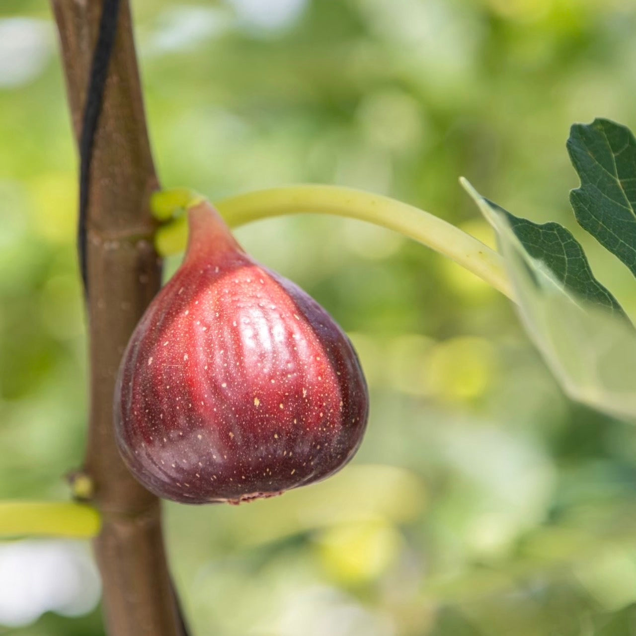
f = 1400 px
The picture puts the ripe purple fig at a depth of twenty-seven centimetres.
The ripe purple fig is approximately five centimetres in width.
